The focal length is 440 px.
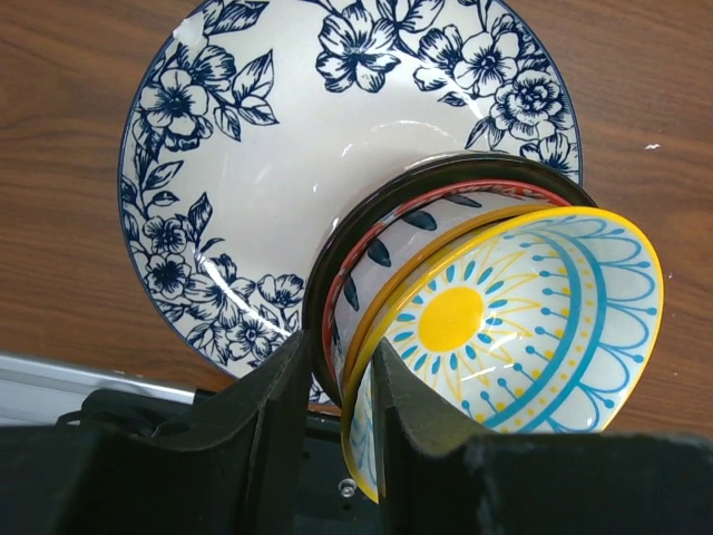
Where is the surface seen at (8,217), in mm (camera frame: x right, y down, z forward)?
(-207, -31, 251)

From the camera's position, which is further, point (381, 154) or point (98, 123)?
point (98, 123)

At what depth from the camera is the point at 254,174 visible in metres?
0.206

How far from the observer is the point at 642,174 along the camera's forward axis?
0.859 ft

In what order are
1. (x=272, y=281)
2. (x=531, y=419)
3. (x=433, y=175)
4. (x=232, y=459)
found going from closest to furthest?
(x=232, y=459), (x=433, y=175), (x=531, y=419), (x=272, y=281)

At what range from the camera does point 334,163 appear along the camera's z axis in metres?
0.210

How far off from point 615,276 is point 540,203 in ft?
0.147

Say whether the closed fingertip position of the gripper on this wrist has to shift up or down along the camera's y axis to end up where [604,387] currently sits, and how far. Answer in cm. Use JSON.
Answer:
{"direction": "down", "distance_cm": 2.2}

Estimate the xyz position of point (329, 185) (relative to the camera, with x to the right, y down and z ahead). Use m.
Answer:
(-0.017, -0.042, 0.215)

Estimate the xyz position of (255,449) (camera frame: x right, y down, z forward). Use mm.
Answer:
(-17, 29, 70)

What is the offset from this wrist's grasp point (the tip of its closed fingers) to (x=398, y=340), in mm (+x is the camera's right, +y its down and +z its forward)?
(22, 3, 26)

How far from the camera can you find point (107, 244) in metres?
0.259

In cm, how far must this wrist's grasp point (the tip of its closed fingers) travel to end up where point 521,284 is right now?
8.0

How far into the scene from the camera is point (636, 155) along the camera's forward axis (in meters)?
0.258

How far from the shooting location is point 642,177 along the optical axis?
26.3 centimetres

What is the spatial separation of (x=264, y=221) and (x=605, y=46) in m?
0.209

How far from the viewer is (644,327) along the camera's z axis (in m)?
0.158

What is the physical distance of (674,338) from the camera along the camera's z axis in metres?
0.301

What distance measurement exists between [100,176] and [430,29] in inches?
7.70

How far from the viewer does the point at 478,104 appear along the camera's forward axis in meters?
0.202

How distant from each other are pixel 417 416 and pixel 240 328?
0.561 feet

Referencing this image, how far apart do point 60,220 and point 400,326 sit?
21.5cm

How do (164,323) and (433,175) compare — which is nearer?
(433,175)

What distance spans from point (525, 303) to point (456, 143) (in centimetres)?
8.4

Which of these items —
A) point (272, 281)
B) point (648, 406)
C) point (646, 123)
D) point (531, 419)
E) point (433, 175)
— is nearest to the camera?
point (433, 175)

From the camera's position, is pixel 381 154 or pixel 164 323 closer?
pixel 381 154

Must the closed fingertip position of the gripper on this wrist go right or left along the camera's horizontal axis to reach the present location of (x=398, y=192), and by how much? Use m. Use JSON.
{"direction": "right", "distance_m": 0.020}
